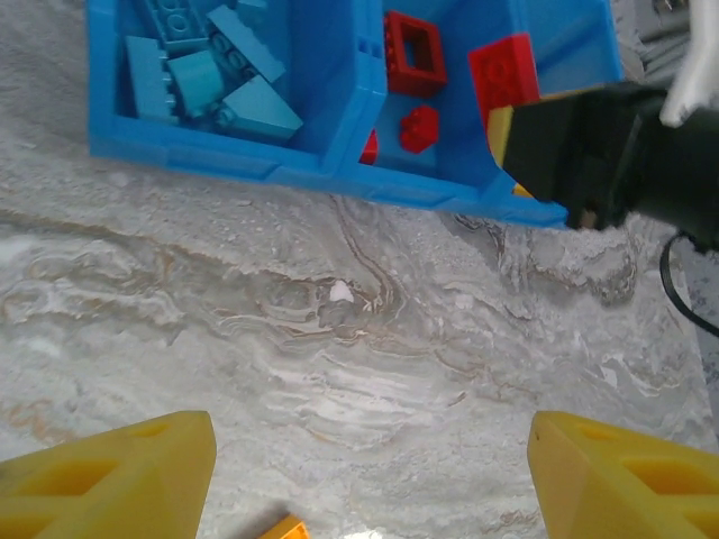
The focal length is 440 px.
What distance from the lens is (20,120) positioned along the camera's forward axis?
273 millimetres

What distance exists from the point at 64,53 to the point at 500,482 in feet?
1.60

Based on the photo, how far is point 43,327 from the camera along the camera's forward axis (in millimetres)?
258

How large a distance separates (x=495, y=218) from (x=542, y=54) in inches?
9.00

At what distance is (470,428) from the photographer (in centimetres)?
40.1

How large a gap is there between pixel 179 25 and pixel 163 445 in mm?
334

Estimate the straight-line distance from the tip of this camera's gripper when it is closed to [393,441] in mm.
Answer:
287

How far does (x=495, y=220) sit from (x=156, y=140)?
0.34 m

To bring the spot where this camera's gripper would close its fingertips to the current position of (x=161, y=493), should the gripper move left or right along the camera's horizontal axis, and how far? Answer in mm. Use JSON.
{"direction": "left", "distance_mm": 35}

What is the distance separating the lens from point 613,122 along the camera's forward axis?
0.20 meters

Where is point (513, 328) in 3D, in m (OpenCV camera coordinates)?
(0.153, 0.060, 0.453)

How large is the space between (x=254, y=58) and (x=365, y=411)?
11.13 inches

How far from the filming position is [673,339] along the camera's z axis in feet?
1.98

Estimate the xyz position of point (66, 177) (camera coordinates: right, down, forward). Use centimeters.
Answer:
(-19.1, -5.9, 28.0)

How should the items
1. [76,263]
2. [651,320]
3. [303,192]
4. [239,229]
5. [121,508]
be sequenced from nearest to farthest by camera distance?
[121,508], [76,263], [239,229], [303,192], [651,320]

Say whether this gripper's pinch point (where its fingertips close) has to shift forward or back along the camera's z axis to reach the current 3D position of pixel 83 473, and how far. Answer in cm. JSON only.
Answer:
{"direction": "back", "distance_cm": 2.2}

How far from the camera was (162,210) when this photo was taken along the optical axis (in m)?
0.30

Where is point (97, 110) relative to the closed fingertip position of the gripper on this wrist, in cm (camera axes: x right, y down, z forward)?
(-14.4, -12.0, 14.0)

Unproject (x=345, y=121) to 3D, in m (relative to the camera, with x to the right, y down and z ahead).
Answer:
(-0.013, -0.096, 0.284)

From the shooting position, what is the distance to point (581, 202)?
0.723 ft

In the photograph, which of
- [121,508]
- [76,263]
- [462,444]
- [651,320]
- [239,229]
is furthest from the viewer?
[651,320]

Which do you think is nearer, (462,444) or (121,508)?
(121,508)

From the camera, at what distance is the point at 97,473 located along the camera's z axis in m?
0.07

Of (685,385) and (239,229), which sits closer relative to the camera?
(239,229)

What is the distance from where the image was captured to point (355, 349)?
358 mm

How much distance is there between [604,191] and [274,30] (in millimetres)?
301
